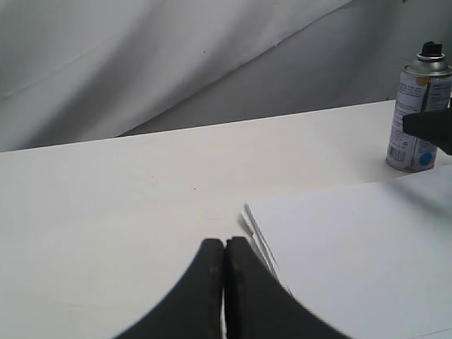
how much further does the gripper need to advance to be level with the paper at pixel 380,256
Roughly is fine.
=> 24 centimetres
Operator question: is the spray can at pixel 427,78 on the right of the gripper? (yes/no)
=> Yes
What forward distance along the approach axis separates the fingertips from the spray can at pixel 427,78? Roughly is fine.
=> 38 centimetres
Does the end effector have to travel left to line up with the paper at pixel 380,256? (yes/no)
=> No
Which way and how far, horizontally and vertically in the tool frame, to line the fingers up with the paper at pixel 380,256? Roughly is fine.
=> Right: 15 centimetres, then down: 14 centimetres
